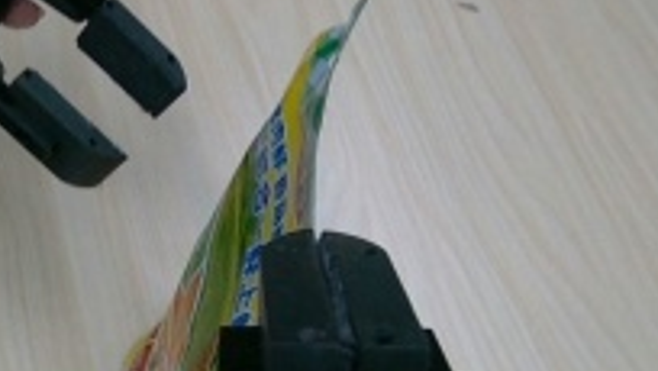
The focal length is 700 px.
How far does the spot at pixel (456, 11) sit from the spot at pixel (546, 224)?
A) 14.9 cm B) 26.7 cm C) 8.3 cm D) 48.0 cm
A
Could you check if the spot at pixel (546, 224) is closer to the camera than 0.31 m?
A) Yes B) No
B
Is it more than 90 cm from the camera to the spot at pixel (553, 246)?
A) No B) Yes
A
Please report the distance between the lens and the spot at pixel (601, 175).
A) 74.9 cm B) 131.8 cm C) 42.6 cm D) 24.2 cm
C
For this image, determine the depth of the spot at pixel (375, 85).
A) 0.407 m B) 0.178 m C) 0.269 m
A
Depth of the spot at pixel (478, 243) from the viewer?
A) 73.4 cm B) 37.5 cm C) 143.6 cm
B
